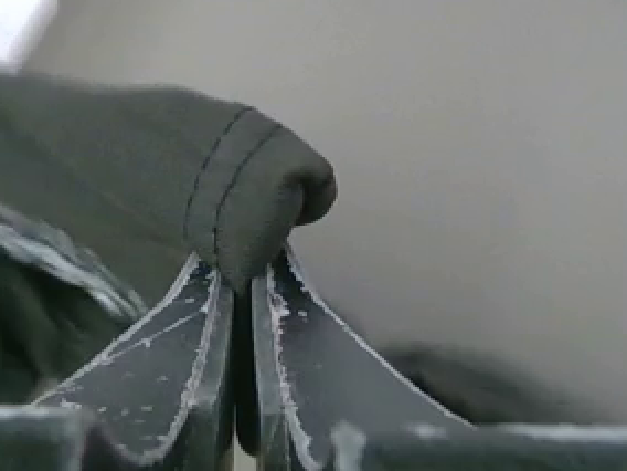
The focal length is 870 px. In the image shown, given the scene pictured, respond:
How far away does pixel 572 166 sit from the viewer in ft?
2.204

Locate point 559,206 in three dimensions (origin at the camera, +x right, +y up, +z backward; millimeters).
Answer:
(183, 23, -658)

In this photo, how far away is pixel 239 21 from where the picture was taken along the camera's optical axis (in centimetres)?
83.8

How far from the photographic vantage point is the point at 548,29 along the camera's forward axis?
2.429ft

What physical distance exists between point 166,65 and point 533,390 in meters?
0.457

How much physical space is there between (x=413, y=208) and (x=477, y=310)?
98 millimetres

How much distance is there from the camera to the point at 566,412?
58.6 cm

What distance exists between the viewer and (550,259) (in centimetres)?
63.9

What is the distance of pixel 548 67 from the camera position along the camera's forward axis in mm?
722

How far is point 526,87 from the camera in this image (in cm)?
71.8

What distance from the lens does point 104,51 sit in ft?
2.827

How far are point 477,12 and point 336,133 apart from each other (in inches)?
6.84

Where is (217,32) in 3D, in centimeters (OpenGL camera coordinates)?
(-9.5, 20.1, -83.6)

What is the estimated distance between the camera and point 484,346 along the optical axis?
2.032ft

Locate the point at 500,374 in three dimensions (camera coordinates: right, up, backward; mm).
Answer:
(125, -92, -608)

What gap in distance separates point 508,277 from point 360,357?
0.563 metres

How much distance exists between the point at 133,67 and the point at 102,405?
2.625ft
